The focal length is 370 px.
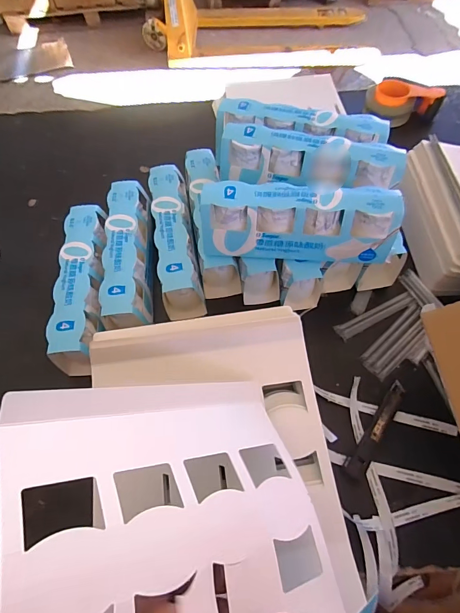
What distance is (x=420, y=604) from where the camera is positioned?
0.523 metres

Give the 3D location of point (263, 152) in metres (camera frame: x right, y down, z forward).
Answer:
(0.051, -0.231, 0.554)

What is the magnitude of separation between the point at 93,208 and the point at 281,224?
0.331m

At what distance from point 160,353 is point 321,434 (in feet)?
0.741

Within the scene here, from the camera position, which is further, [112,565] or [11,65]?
[11,65]

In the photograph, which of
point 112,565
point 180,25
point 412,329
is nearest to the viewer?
point 112,565

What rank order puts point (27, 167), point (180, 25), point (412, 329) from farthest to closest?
point (180, 25)
point (27, 167)
point (412, 329)

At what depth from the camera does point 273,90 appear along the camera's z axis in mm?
898

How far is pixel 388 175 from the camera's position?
1.741 ft

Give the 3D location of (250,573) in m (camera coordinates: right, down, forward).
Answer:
(0.017, 0.218, 0.301)

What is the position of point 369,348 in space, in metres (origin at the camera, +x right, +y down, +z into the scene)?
(0.222, 0.067, 0.587)

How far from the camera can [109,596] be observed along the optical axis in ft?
0.783

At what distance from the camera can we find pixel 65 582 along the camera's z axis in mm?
231

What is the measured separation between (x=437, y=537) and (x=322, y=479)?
0.194 metres

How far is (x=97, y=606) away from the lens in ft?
0.765

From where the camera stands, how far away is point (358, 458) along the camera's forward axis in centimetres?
51.2

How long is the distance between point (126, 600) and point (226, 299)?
0.464 metres

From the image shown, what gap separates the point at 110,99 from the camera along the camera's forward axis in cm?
216.7

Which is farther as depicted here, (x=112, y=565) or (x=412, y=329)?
(x=412, y=329)

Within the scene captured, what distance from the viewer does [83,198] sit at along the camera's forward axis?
77.7cm

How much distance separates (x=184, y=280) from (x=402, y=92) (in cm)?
68.3

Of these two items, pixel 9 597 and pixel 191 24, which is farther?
pixel 191 24

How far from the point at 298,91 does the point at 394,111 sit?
8.94 inches
